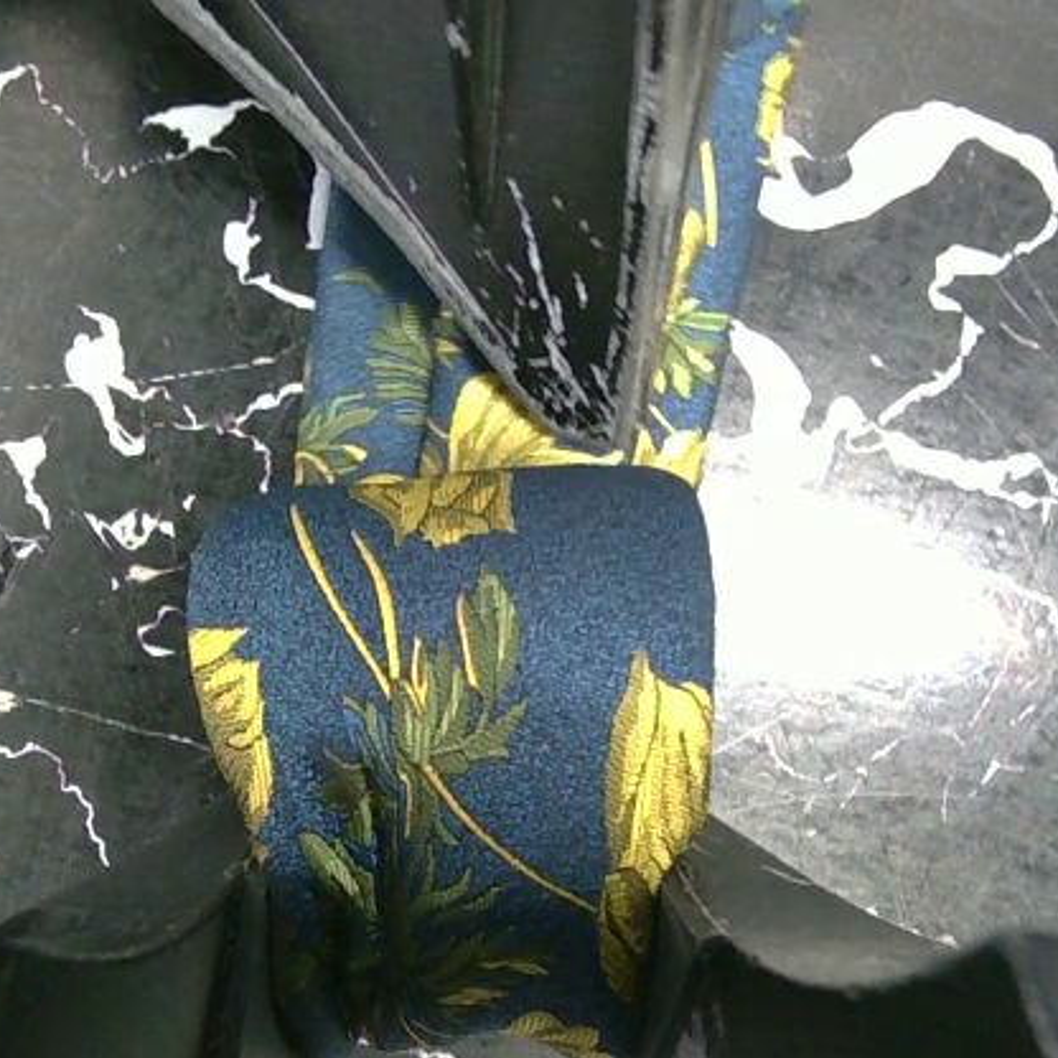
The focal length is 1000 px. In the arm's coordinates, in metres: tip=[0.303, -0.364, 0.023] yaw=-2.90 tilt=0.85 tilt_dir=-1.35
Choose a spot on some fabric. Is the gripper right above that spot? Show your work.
Fabric: pixel (451, 649)
Spot straight below the gripper: (479, 748)
Offset right in the picture: about -0.004 m
Offset up in the picture: about 0.017 m
Picture right, in the arm's axes = (cos(yaw), sin(yaw)) = (cos(-2.90), sin(-2.90)) = (-0.971, -0.239)
Picture up, in the arm's axes = (-sin(yaw), cos(yaw)) = (0.239, -0.971)
Move = offset right * picture right + offset up * picture up = -0.004 * (-0.971, -0.239) + 0.017 * (0.239, -0.971) = (0.008, -0.016) m
Goal = tip + move = (0.303, -0.364) + (0.008, -0.016) = (0.311, -0.380) m
Distance to move = sqrt(0.008^2 + (-0.016)^2) = 0.018 m
Lined up (within 0.02 m)? 0.018 < 0.02, so yes
